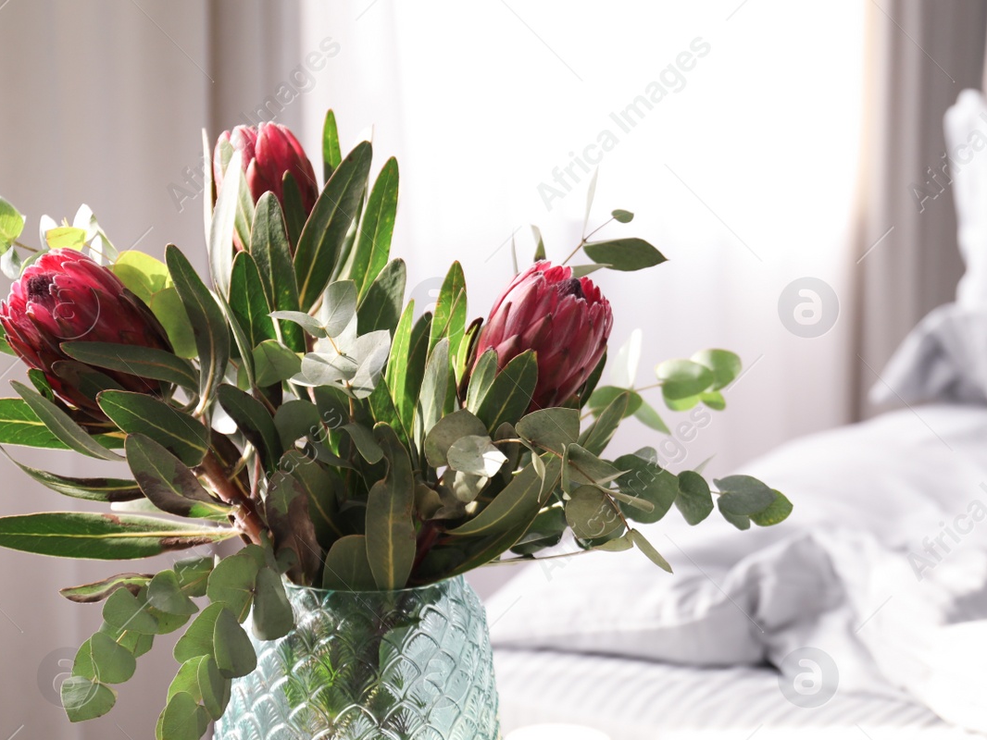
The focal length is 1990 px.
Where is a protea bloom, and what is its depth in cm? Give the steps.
Pixel: (75, 317)
Opposite edges: (13, 289), (169, 348)
Apparent span = √((169 - 13)² + (348 - 289)²) = 167 px
True span ≈ 8.9 cm
Depth = focal length × true span / apparent span = 1990 × 8.9 / 167 = 106.1 cm
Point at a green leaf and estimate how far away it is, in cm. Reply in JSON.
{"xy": [95, 535], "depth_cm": 113.8}
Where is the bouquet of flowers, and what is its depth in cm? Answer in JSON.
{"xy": [303, 410], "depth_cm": 109.9}
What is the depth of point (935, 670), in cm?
170.5
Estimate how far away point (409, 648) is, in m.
1.152
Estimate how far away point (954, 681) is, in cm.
169.1
